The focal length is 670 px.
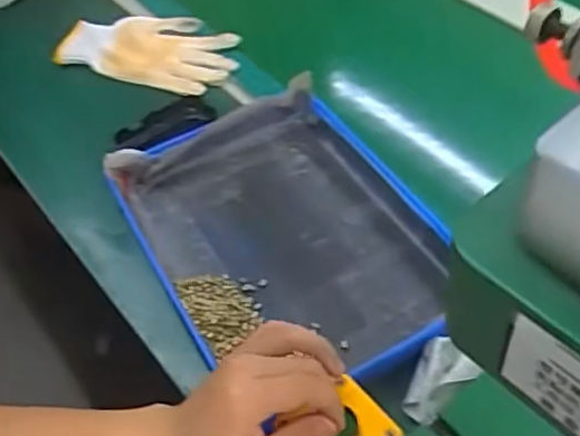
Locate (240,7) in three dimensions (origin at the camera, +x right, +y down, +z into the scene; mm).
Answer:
(-131, -559, 1808)

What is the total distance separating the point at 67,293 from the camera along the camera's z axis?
154.3 cm

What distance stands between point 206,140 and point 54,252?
117.5 centimetres

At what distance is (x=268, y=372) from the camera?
42.9 centimetres

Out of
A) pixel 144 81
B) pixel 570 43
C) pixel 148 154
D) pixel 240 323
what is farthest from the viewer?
pixel 144 81

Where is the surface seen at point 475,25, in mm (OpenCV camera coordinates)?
(427, -443, 1568)

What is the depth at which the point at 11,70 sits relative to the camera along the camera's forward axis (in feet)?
2.954

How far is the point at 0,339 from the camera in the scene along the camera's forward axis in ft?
4.944

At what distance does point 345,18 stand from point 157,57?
975mm

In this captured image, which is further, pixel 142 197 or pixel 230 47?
pixel 230 47

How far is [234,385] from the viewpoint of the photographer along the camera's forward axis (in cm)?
42.5

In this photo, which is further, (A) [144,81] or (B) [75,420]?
(A) [144,81]

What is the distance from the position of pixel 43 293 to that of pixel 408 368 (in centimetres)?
122.2

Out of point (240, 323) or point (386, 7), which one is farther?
point (386, 7)

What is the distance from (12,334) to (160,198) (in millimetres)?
1002

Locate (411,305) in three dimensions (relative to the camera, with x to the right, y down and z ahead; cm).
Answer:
(10.3, 7.5, 57.0)

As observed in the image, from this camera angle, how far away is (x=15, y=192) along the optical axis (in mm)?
1742

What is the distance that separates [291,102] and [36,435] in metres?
0.409

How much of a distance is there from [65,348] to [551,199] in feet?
4.719

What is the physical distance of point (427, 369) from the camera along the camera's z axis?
1.719 feet

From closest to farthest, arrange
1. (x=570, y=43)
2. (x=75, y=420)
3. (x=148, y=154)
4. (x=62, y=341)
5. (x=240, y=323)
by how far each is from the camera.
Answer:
(x=570, y=43) → (x=75, y=420) → (x=240, y=323) → (x=148, y=154) → (x=62, y=341)

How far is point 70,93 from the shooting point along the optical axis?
865 millimetres

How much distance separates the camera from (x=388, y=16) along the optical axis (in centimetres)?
162.6
